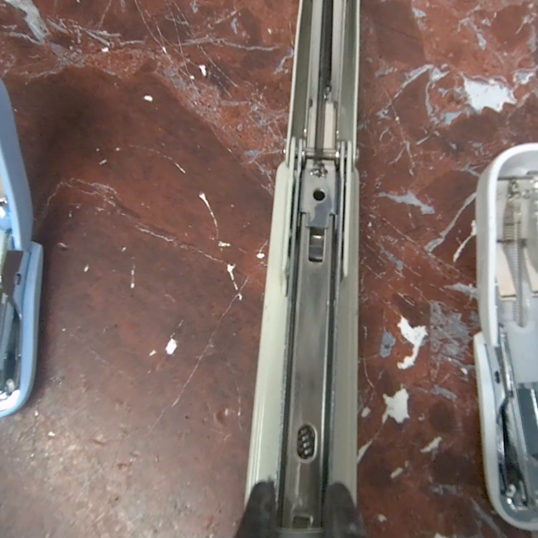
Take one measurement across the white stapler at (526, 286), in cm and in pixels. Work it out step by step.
Physical size ≈ 11.3 cm
Edge pixels: (524, 145), (531, 531)
Size in the image = √((531 − 524)² + (531 − 145)²) = 386 px
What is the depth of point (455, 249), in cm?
16.1
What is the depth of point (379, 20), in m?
0.186
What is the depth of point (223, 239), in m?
0.163
